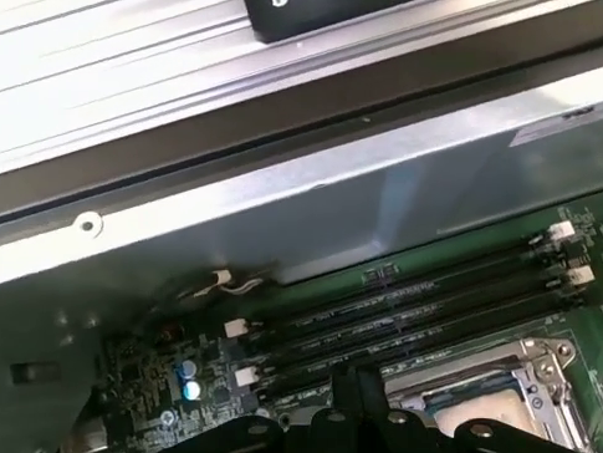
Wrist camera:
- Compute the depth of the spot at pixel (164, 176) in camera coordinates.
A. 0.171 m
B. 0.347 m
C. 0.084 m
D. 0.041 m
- C. 0.084 m
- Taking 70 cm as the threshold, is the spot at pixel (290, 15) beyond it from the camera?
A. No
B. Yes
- A. No
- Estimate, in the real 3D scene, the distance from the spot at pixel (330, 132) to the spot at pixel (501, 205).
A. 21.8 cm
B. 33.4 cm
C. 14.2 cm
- C. 14.2 cm
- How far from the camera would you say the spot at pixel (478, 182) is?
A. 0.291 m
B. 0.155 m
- B. 0.155 m
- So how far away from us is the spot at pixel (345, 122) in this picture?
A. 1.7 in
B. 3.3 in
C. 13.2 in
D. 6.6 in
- B. 3.3 in
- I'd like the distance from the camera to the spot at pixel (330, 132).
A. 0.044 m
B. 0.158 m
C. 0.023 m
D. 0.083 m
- D. 0.083 m
